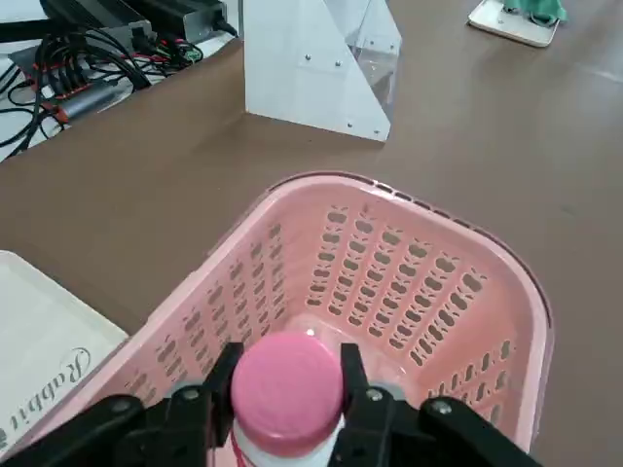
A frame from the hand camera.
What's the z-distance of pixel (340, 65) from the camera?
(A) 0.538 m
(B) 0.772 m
A

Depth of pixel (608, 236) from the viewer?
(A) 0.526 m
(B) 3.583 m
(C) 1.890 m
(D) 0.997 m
A

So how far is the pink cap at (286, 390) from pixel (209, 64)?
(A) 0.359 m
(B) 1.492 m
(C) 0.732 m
C

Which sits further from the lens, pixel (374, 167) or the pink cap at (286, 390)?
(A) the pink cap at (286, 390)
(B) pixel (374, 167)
B

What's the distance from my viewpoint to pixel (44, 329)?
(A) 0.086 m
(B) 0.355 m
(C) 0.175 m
B

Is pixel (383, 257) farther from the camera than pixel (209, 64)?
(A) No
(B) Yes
A

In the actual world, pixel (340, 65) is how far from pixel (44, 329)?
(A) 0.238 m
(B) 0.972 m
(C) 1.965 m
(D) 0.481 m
D

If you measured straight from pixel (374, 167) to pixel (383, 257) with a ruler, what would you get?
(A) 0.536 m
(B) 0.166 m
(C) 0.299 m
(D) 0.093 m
C

